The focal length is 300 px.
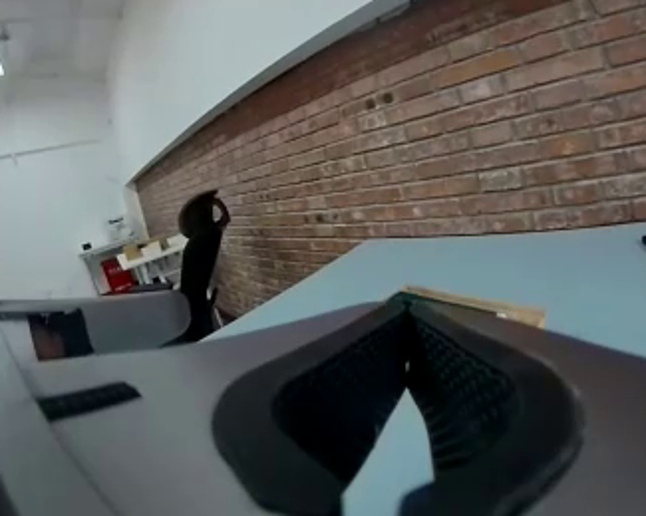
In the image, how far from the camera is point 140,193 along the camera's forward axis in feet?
13.057

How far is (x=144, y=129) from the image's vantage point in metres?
2.409

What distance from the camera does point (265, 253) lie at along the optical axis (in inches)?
67.03

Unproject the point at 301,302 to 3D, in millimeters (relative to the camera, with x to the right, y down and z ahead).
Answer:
(-53, 107, 769)

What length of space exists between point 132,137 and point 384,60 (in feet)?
10.146

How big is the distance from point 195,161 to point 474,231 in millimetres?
1903

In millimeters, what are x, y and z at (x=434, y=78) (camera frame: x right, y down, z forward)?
(276, -463, 648)

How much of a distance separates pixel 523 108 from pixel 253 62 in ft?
3.085

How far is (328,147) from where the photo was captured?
104.1 cm

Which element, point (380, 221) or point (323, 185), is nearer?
point (380, 221)

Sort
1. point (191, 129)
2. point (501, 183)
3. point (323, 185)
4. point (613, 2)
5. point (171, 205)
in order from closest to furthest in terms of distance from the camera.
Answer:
point (613, 2) → point (501, 183) → point (323, 185) → point (191, 129) → point (171, 205)

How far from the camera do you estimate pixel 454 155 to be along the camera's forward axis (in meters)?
0.707

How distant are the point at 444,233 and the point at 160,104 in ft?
6.809

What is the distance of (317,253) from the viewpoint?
4.422 feet

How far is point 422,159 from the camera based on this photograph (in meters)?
0.784

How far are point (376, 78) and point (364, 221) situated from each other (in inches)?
19.29

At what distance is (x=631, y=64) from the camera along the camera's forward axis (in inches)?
12.11

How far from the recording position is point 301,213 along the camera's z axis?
4.325 ft

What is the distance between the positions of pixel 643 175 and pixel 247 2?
1.365 metres

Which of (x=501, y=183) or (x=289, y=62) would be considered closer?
(x=501, y=183)

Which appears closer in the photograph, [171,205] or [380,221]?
[380,221]

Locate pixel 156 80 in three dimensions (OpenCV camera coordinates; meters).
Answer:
(-1.250, -1.125, 1.852)

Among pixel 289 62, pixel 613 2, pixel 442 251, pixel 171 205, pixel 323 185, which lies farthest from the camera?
pixel 171 205
